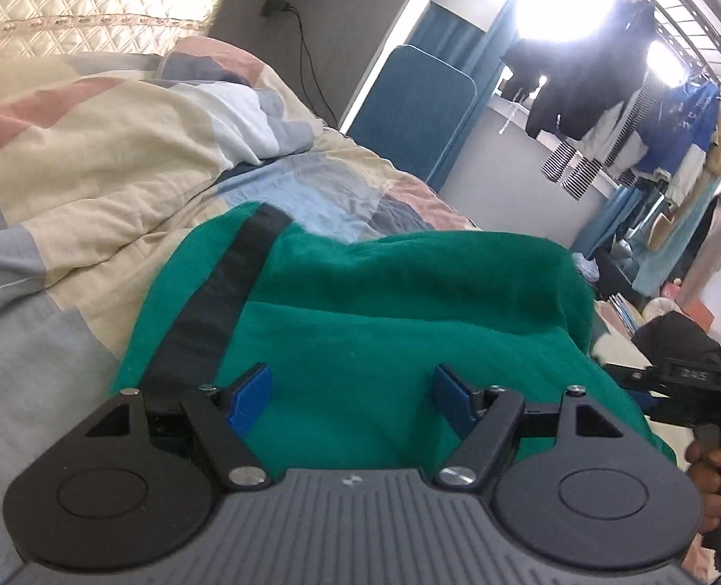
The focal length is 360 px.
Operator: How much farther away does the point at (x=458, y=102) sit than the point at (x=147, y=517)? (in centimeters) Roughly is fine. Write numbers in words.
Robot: One hundred fifteen centimetres.
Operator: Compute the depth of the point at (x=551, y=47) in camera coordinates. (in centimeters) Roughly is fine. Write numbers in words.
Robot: One hundred thirteen centimetres.
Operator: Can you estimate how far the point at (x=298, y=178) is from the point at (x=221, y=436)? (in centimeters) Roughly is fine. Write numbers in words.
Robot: Fifty-three centimetres.
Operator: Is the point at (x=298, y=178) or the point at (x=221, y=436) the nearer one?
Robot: The point at (x=221, y=436).
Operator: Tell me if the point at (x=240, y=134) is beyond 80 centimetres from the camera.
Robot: No.
